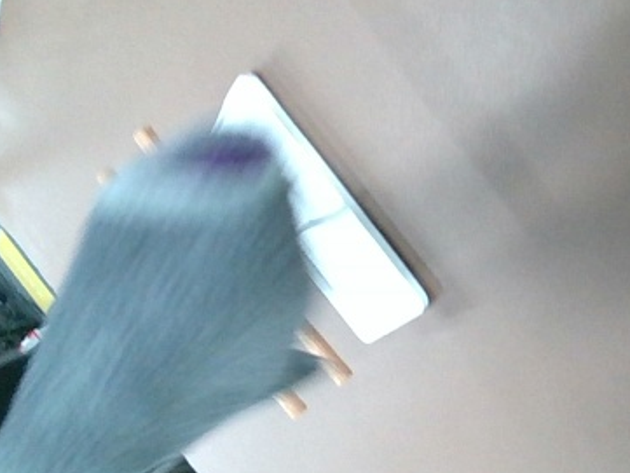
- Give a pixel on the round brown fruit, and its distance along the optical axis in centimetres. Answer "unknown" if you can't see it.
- unknown
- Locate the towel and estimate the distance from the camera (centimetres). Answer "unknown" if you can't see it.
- (140, 341), 18.5 cm
